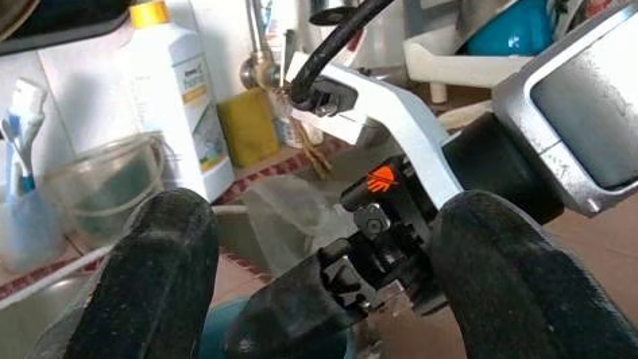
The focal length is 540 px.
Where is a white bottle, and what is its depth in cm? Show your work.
Pixel: (166, 73)
Opposite edges: (135, 112), (212, 93)
Size in pixels = sqrt((212 - 135)^2 + (112 - 93)^2) = 79 px
Physical size: about 8.8 cm
Depth = focal length * physical size / size in pixels = 540 * 8.8 / 79 = 60.2 cm
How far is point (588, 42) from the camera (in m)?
0.170
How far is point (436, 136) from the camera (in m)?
0.205
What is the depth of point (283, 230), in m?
0.621
